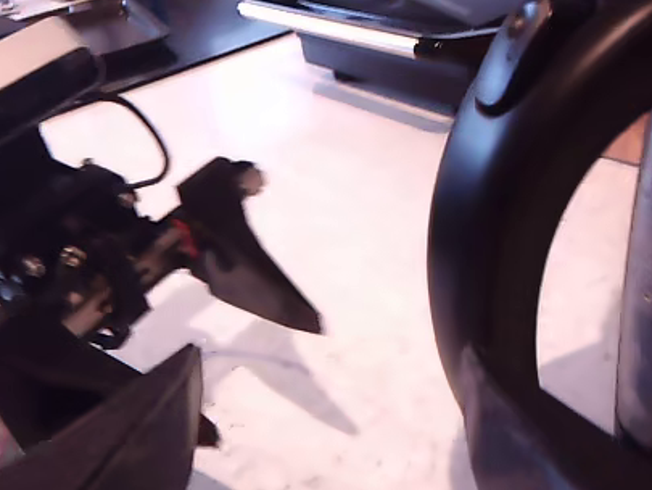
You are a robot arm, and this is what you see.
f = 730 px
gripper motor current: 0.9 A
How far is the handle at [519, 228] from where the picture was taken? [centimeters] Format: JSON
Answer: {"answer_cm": 18.6}
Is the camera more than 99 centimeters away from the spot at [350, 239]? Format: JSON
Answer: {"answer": false}
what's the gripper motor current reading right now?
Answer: 0.9 A
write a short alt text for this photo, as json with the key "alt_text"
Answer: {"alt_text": "a wrist camera view of a pale countertop with a dark robot gripper on the left and a thick black curved object on the right"}
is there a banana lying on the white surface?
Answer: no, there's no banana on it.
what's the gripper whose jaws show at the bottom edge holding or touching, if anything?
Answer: its right jaw overlaps a thick black curved handle-like part in view, but i can't tell for sure if it's gripping it.
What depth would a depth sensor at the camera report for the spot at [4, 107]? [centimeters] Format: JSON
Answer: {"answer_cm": 24.3}
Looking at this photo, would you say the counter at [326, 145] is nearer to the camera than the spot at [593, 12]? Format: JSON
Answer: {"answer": false}
